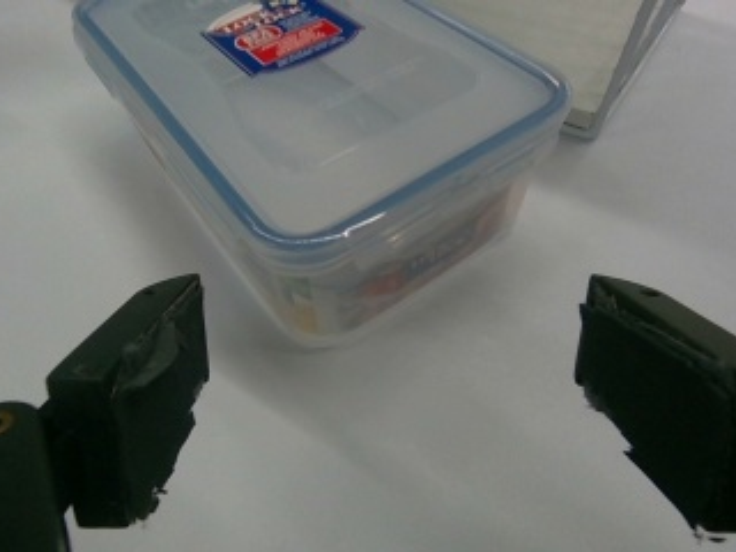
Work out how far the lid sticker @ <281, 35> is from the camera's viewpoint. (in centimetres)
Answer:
Approximately 19.3 centimetres.
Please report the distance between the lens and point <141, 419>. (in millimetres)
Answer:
About 70 millimetres from the camera.
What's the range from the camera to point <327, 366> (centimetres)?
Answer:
Somewhere near 18.9 centimetres.
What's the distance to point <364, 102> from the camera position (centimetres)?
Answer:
Looks like 17.0 centimetres.
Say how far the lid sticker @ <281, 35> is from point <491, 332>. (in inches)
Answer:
approx 5.6 inches
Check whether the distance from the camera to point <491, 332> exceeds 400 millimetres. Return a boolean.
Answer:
false
